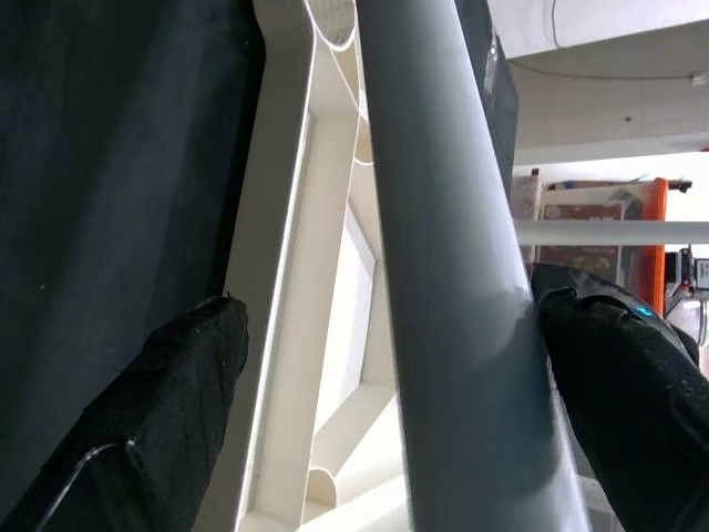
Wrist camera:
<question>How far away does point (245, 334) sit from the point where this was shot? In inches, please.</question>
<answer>4.2</answer>
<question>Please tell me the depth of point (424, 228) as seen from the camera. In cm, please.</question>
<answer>10.4</answer>
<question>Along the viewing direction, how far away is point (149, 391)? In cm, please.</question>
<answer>6.3</answer>
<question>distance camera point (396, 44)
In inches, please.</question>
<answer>5.2</answer>
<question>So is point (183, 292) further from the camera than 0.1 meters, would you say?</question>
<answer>yes</answer>
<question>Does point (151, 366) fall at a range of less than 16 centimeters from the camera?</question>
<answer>yes</answer>
